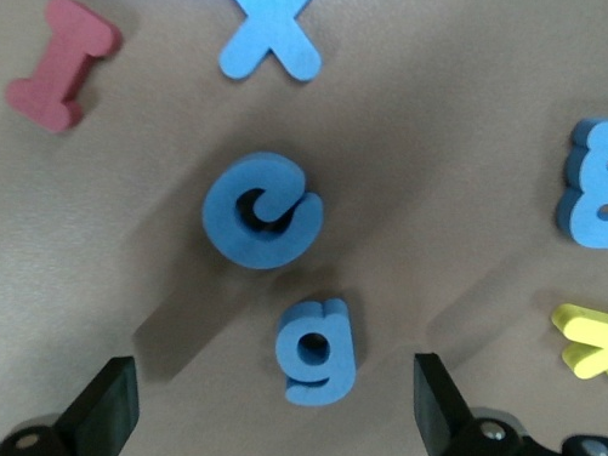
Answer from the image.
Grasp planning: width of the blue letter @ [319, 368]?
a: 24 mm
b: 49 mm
a

